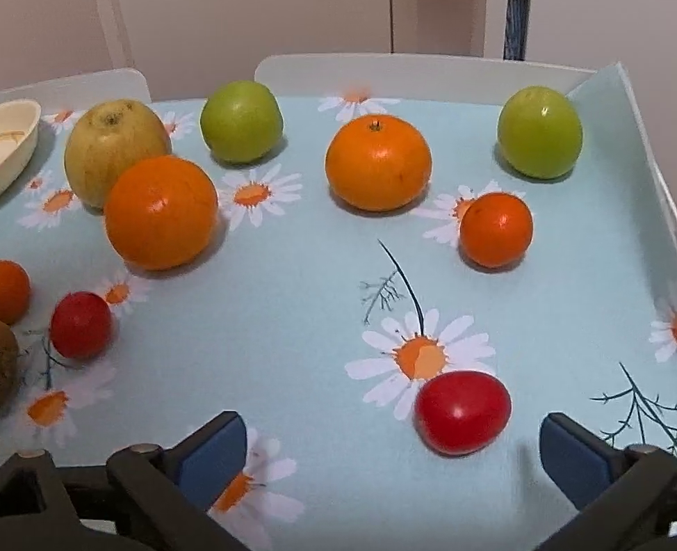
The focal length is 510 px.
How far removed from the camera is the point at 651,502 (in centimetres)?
6.4

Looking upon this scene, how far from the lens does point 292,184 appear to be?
1.027 ft

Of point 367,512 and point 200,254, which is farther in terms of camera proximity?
point 200,254

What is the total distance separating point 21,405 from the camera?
0.696 ft

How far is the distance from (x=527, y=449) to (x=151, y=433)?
0.151 metres

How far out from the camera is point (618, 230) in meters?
0.252

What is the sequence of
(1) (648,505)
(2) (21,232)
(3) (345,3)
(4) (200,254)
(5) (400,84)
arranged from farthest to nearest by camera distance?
(3) (345,3)
(5) (400,84)
(2) (21,232)
(4) (200,254)
(1) (648,505)

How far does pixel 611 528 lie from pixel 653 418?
14.9 cm

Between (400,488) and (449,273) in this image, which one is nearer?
(400,488)

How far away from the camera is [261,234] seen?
0.926ft

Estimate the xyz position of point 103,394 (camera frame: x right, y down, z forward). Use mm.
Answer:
(-108, 53, 214)

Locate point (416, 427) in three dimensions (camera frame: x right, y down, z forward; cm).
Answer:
(2.9, 5.8, 19.1)

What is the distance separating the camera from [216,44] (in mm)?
1270

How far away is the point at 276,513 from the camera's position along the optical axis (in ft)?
0.561

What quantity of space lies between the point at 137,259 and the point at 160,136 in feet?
0.321

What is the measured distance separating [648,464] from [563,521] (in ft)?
0.320

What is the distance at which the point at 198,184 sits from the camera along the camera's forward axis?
0.252 m

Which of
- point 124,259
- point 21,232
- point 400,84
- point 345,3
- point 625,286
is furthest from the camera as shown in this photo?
point 345,3

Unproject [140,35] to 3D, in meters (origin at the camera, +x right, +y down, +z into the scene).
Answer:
(-0.570, -0.674, 1.281)

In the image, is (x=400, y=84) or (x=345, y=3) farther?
(x=345, y=3)

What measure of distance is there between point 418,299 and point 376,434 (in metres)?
0.072

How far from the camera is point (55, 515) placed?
0.210 ft

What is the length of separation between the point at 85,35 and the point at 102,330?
1346 millimetres
